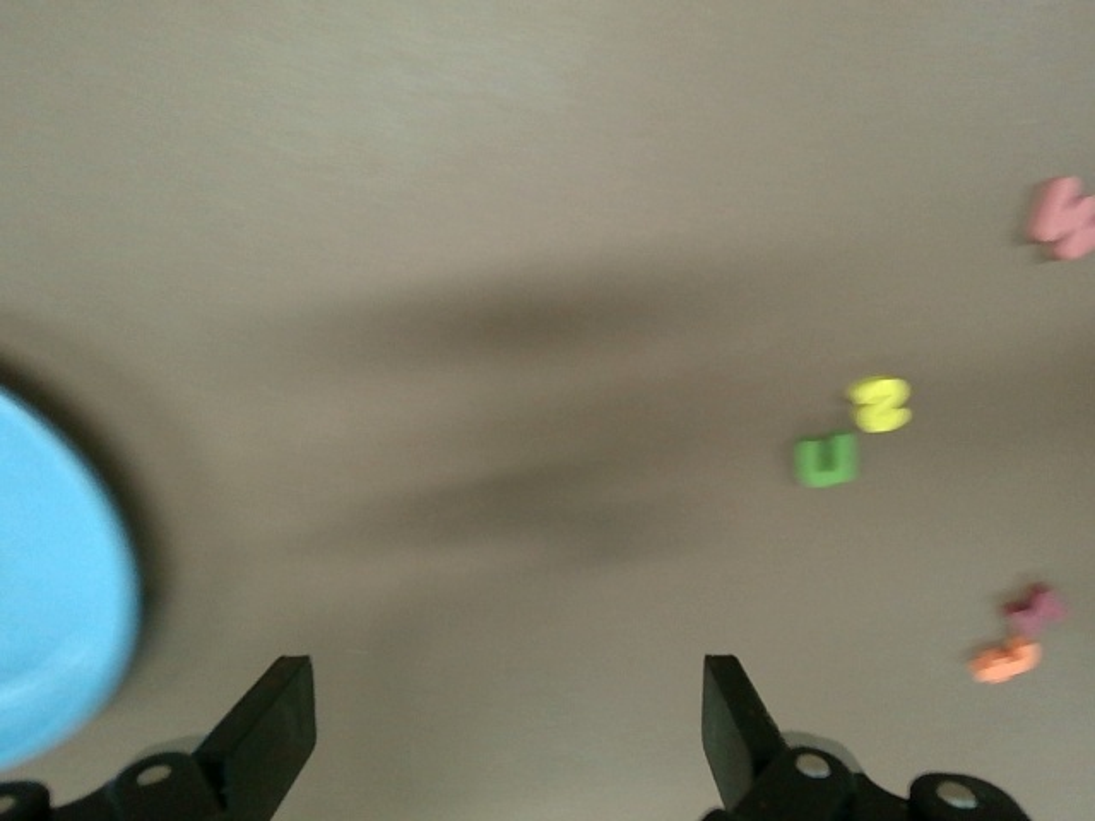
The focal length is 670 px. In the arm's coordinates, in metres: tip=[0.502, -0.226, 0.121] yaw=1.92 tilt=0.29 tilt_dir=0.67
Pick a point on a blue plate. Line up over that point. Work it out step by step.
Blue plate: at (71, 577)
Spot straight below the gripper: (499, 458)
Offset right in the picture ≈ -0.181 m
Offset up in the picture ≈ -0.037 m
Picture right, in the arm's axes = (cos(yaw), sin(yaw)) = (cos(1.92), sin(1.92)) = (-0.342, 0.940)
Picture up, in the arm's axes = (-sin(yaw), cos(yaw)) = (-0.940, -0.342)
Move = offset right × picture right + offset up × picture up = -0.181 × (-0.342, 0.940) + (-0.037) × (-0.940, -0.342) = (0.097, -0.157) m
Target = tip + move = (0.502, -0.226) + (0.097, -0.157) = (0.599, -0.383) m
Distance to move = √(0.097² + (-0.157)²) = 0.185 m
Lined up before moving (within 0.02 m)? 0.185 ≥ 0.02, so no
